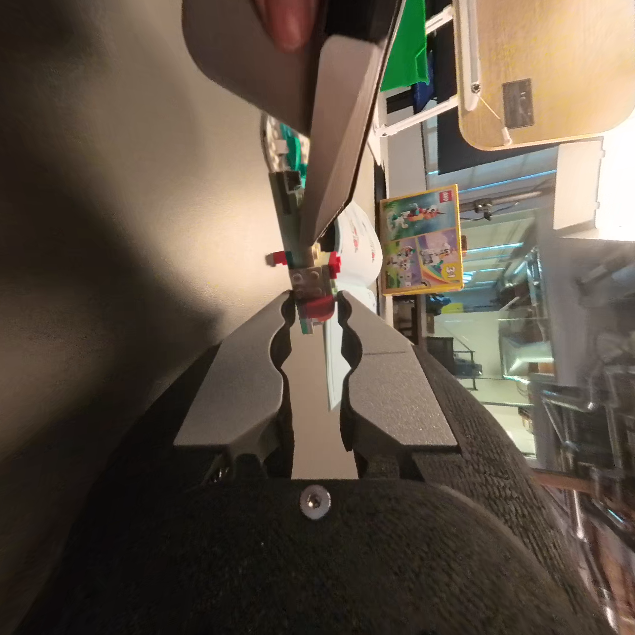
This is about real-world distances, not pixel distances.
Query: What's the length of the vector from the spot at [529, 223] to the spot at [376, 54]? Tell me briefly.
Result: Around 630.7 cm, point to point.
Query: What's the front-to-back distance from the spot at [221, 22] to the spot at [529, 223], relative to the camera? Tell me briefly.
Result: Depth difference is 473.7 cm.
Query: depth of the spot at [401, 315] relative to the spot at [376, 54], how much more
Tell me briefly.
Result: Roughly 493.3 cm farther from the camera.
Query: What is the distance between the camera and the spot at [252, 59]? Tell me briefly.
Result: Somewhere near 7.8 cm.
